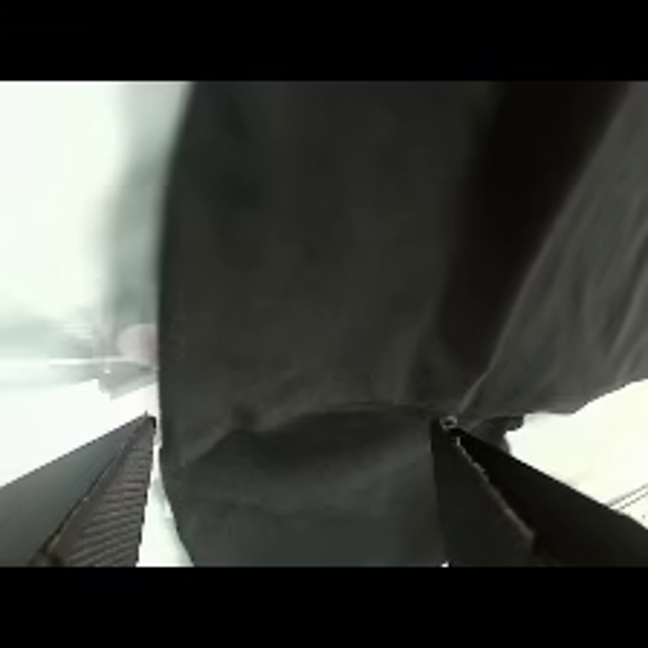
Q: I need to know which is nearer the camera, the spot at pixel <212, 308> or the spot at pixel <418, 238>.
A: spot at pixel <212, 308>
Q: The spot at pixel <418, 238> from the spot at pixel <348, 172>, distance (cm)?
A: 4.8
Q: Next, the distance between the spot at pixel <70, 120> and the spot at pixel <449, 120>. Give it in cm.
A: 12.3
